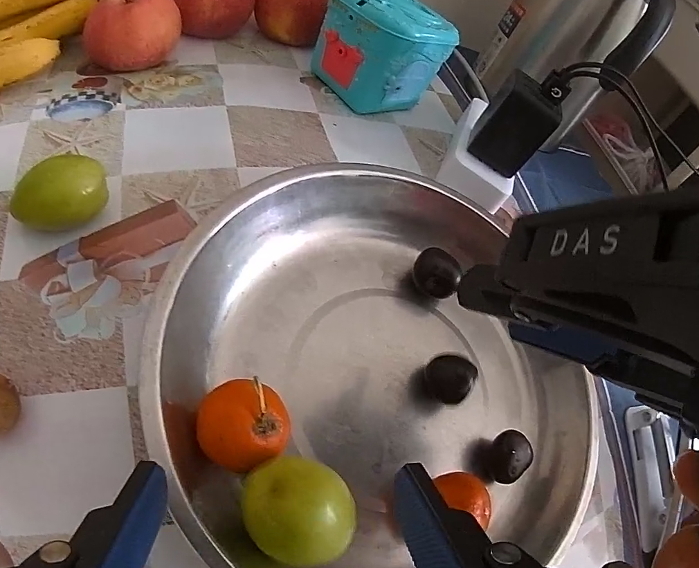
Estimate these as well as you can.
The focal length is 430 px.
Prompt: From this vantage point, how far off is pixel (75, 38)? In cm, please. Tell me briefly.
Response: Relative to the camera, pixel (75, 38) sits at a depth of 26.3 cm.

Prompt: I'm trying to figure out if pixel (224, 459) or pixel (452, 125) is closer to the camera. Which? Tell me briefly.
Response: Of pixel (224, 459) and pixel (452, 125), the lower depth value goes to pixel (224, 459).

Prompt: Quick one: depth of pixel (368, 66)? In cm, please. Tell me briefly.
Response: The camera is separated from pixel (368, 66) by 26.9 cm.

